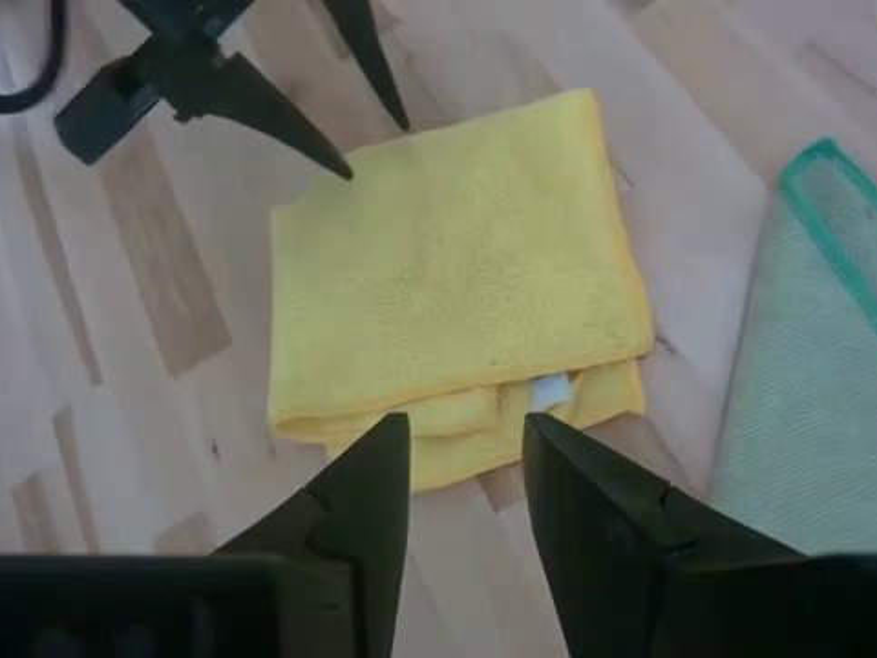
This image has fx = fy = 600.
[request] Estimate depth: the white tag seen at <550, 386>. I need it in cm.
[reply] 26.1
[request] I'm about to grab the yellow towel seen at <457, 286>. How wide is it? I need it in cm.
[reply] 17.3
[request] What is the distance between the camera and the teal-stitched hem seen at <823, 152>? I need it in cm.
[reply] 25.0
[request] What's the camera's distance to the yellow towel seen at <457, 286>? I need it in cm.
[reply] 27.6
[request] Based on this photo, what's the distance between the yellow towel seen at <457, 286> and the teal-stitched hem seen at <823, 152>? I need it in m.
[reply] 0.165
